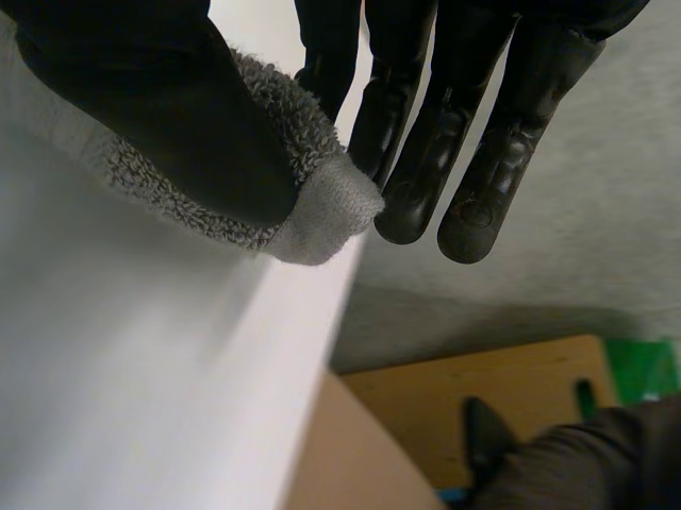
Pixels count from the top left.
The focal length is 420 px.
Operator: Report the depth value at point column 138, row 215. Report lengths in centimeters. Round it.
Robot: 19 centimeters
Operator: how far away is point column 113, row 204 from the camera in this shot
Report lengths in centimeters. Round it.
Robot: 18 centimeters
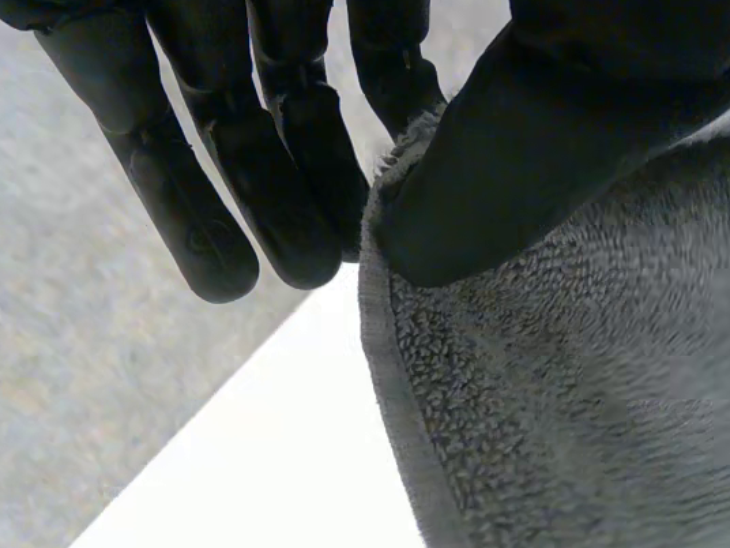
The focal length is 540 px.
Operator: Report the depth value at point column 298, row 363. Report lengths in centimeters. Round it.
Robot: 56 centimeters
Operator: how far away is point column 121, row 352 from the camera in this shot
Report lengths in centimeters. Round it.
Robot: 61 centimeters
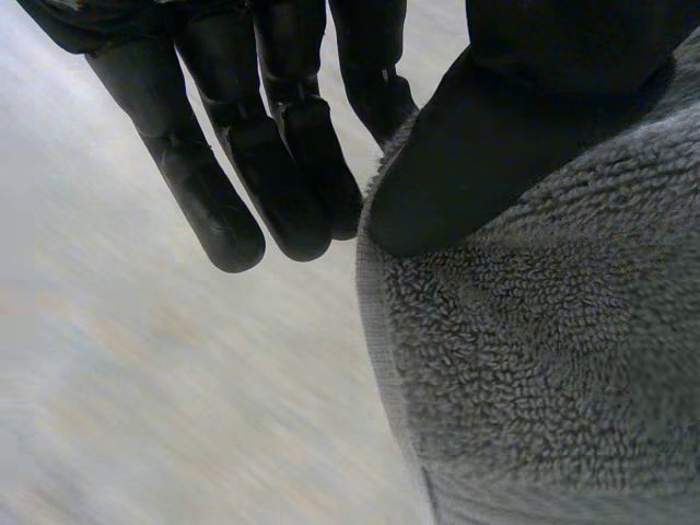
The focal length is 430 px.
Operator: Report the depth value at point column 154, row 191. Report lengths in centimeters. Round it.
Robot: 54 centimeters
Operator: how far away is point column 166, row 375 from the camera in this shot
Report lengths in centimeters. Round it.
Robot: 50 centimeters
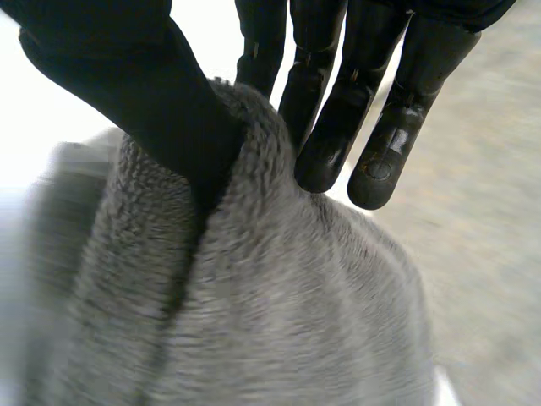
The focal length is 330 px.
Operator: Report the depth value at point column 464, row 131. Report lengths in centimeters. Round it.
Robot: 67 centimeters
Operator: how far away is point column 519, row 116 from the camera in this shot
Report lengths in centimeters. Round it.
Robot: 61 centimeters
